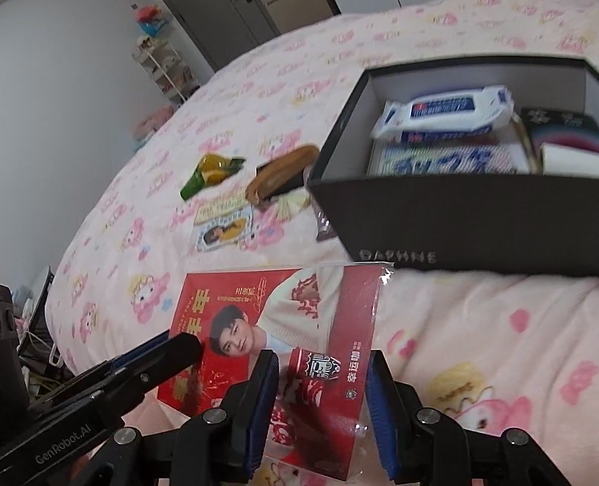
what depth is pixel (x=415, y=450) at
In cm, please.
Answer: 6.0
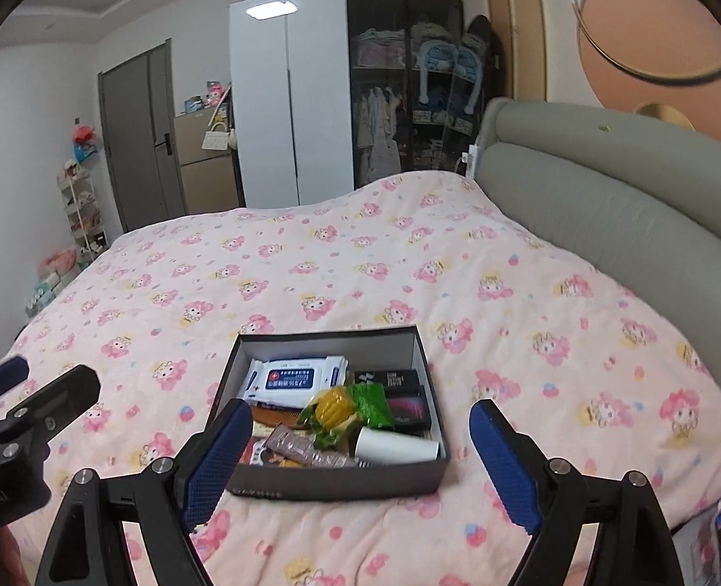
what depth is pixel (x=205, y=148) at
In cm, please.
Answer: 181.4
